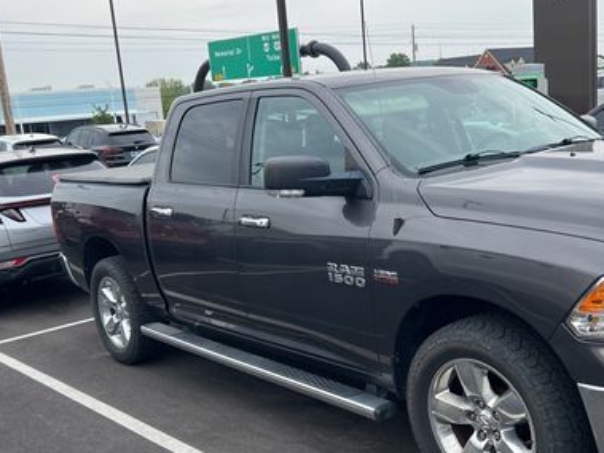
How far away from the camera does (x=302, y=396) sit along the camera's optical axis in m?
5.39

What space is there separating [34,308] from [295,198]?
563 centimetres

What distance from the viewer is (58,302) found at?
9291 millimetres

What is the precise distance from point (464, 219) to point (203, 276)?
7.06 ft

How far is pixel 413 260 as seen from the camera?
360cm

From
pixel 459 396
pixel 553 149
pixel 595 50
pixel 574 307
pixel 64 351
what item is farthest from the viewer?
pixel 595 50

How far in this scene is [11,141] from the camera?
50.2ft

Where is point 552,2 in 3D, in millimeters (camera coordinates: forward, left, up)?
(20108, -6064, 5420)

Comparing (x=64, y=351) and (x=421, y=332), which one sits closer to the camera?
(x=421, y=332)

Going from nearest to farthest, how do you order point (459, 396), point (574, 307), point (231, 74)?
point (574, 307), point (459, 396), point (231, 74)

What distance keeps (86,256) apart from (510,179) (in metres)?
4.01

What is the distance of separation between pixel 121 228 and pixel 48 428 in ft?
4.74

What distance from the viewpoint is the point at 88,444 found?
4982 millimetres

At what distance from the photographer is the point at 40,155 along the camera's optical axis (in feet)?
29.5

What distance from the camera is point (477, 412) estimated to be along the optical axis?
11.4ft

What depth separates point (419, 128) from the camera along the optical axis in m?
4.22

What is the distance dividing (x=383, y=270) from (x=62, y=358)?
406 centimetres

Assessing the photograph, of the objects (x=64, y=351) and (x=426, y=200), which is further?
(x=64, y=351)

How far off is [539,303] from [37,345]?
548 centimetres

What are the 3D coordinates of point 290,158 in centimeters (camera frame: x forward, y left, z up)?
(387, 5, 31)

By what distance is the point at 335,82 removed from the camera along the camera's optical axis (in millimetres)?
4468

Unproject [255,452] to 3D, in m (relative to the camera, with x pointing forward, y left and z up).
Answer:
(4.57, 0.26, -1.25)
